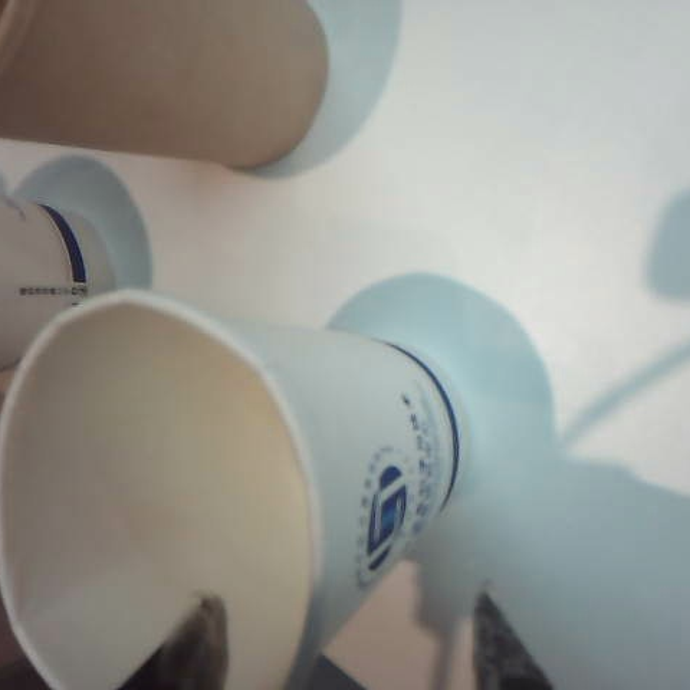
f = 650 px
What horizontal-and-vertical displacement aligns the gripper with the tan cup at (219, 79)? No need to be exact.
Left by 3 centimeters, then up by 6 centimeters.
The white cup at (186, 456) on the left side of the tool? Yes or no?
Yes.
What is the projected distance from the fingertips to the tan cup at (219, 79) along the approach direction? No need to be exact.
9 centimeters.
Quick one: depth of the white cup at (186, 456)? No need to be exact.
14 centimeters.
